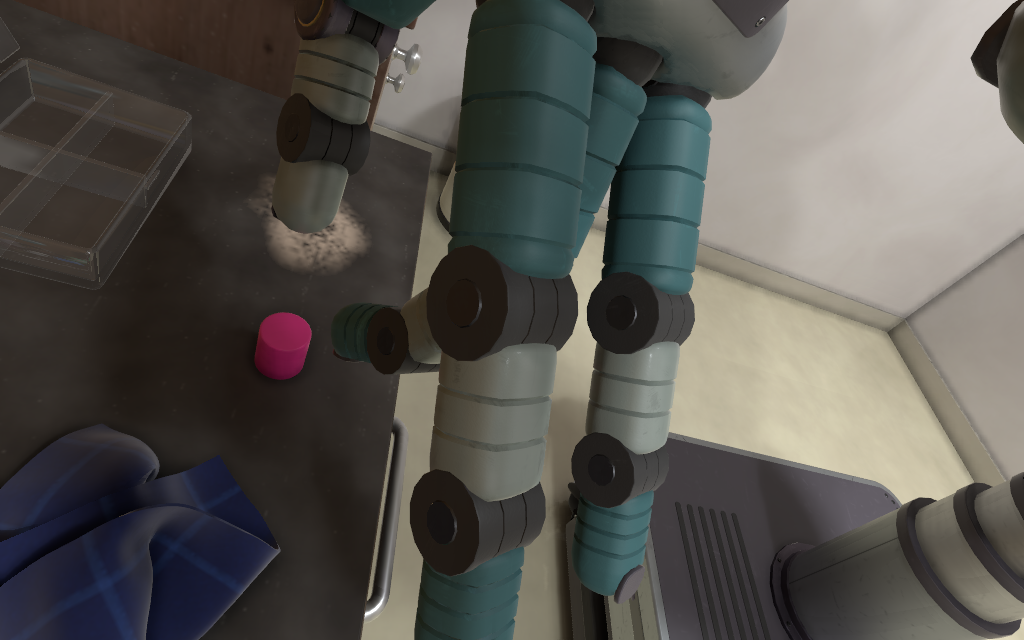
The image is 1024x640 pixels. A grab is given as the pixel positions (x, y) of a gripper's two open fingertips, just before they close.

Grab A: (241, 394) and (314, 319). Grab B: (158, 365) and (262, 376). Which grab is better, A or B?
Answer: A

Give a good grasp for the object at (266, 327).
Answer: [[231, 346], [325, 362]]

